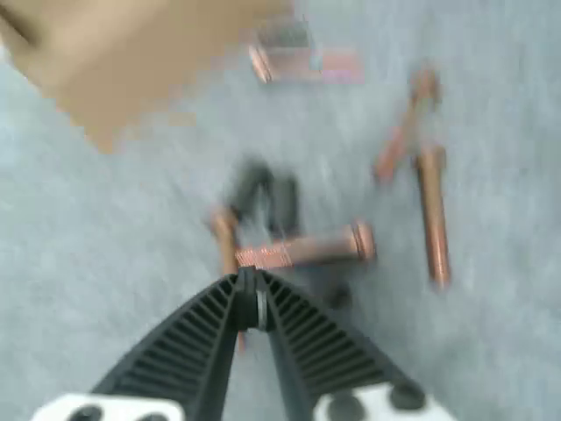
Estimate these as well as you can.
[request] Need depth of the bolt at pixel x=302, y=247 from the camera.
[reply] 0.21 meters
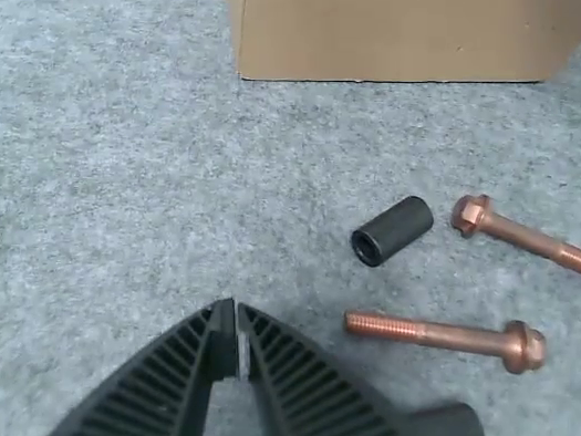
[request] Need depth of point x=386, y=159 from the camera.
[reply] 0.26 meters
